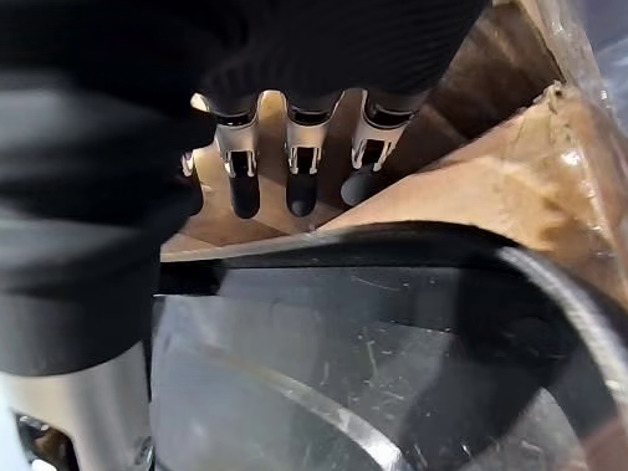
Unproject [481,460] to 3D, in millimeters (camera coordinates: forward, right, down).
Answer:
(99, 43, 57)

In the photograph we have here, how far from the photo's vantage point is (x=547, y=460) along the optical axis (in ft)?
0.29

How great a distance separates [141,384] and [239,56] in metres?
0.06

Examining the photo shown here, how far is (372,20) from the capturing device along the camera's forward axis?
7.2 centimetres

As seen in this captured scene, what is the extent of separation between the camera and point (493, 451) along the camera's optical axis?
98 mm

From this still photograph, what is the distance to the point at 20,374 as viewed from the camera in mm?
55

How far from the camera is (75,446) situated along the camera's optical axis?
0.06m

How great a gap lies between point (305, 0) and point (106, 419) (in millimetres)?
77

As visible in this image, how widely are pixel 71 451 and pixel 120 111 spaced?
0.195 ft

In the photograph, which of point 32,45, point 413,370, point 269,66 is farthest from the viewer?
point 413,370

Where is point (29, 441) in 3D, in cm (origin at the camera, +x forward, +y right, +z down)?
(6.1, -4.9, 3.5)

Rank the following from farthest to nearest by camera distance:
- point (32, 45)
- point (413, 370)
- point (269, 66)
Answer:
point (413, 370), point (269, 66), point (32, 45)

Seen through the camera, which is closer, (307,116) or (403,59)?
(403,59)

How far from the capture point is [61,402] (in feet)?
0.19

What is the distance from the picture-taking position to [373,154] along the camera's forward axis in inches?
5.28

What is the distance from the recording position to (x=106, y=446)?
0.217 ft

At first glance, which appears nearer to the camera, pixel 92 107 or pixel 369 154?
pixel 92 107

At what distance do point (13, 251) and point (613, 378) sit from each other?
98 mm

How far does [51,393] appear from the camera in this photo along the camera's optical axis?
57mm

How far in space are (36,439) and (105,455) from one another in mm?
12

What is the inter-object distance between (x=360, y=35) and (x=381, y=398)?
10.0cm

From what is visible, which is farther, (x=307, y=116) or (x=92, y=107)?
(x=307, y=116)

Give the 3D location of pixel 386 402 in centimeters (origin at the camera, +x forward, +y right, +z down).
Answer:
(12.1, 2.3, 5.2)
